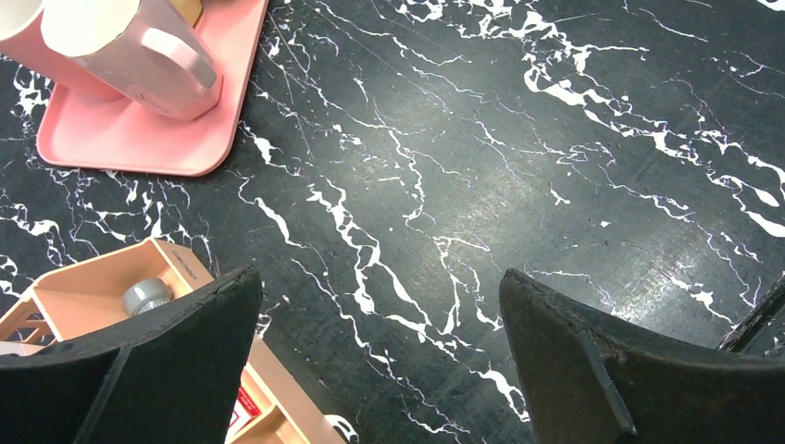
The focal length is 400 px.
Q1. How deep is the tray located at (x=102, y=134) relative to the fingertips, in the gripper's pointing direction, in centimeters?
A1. Still 23.9cm.

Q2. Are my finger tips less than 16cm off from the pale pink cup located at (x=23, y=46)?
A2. No.

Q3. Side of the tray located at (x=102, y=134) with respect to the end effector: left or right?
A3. The tray located at (x=102, y=134)? left.

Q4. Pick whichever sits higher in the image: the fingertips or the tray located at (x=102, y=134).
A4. In the image, the tray located at (x=102, y=134) appears higher than the fingertips.

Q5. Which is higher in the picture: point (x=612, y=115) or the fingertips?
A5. Point (x=612, y=115) is higher in the picture.

